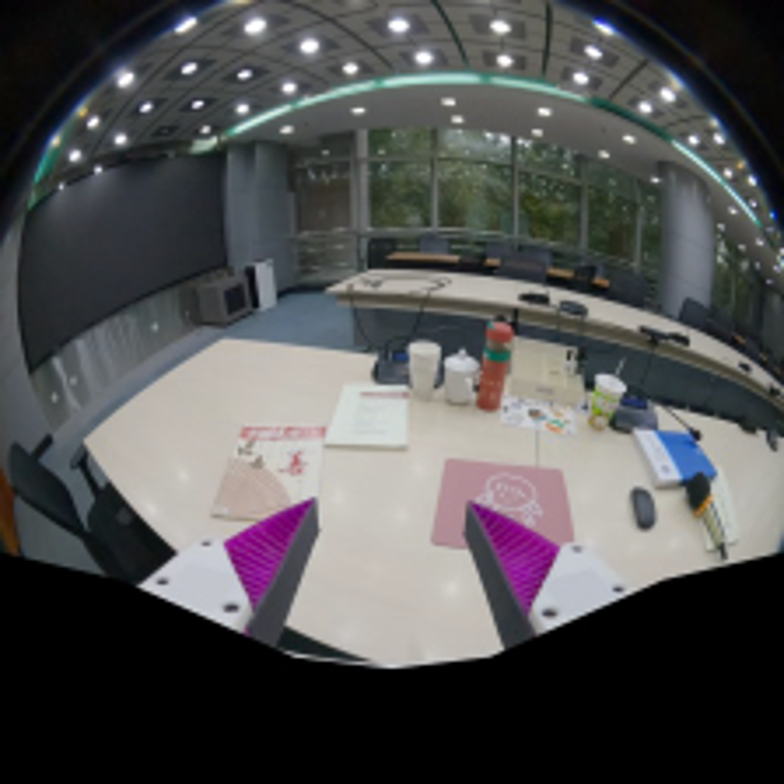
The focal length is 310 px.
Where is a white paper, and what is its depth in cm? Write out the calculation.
Position in the image: (369, 421)
Edge pixels: (334, 414), (407, 414)
Span in the image = 407 - 334 = 73 px
Real span ≈ 18.0 cm
Distance from the camera = focal length · real span / span in the image = 310 · 18.0 / 73 = 76.4 cm
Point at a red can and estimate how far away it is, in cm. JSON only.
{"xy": [495, 379], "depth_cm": 72.5}
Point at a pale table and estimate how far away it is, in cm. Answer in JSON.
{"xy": [211, 414], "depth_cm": 76.6}
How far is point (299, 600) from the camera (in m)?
0.358
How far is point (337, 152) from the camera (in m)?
4.049
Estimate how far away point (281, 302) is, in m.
4.568
